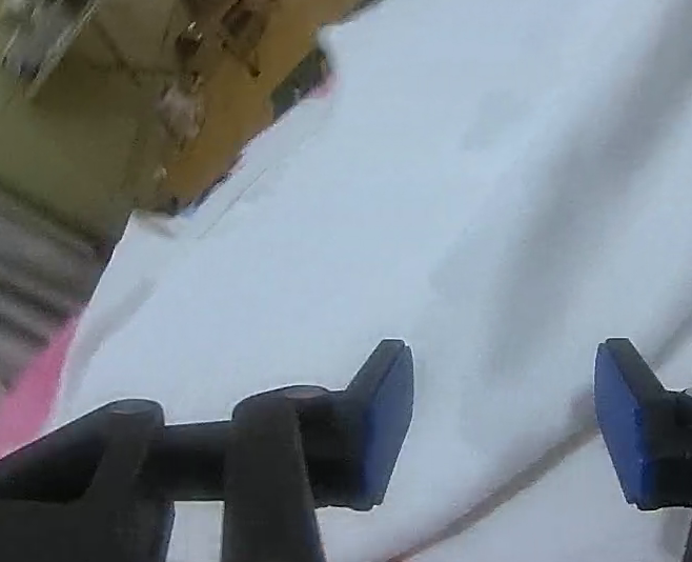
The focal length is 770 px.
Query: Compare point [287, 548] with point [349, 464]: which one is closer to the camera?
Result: point [287, 548]
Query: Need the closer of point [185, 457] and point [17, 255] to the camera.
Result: point [185, 457]
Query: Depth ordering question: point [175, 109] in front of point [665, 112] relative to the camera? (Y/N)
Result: N.
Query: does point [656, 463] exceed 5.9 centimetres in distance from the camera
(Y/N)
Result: Y.
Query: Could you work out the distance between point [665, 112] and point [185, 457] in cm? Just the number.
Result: 15.5
